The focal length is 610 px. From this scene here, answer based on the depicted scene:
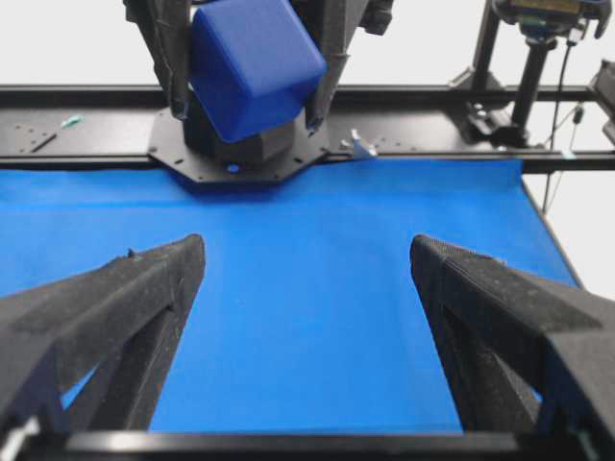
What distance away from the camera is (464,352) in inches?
5.24

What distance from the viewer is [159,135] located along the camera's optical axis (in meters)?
0.692

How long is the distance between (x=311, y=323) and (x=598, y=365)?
442 mm

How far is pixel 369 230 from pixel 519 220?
16.0cm

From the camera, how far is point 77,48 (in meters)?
0.939

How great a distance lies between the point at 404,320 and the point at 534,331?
445mm

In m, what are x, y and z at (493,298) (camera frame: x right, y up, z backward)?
(0.035, -0.013, -0.108)

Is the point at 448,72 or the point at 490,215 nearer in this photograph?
the point at 490,215

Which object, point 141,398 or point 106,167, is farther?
point 106,167

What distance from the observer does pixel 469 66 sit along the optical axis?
814 millimetres

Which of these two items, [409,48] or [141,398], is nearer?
[141,398]

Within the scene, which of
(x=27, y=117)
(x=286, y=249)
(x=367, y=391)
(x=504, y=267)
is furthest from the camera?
(x=27, y=117)

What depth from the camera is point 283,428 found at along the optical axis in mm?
445

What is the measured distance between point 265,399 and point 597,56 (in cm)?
80.3

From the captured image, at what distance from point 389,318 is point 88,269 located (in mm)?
276

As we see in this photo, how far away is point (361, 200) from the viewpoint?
65.4cm

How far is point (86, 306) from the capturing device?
0.345ft

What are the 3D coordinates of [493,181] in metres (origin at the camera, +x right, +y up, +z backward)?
(0.218, 0.050, -0.679)

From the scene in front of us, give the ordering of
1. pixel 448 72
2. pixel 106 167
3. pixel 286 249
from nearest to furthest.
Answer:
pixel 286 249 < pixel 106 167 < pixel 448 72

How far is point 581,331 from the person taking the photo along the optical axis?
92 mm

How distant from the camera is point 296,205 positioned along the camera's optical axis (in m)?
0.645

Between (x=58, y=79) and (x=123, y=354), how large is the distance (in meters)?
0.811

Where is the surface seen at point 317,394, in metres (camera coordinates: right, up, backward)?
(0.016, -0.129, -0.469)
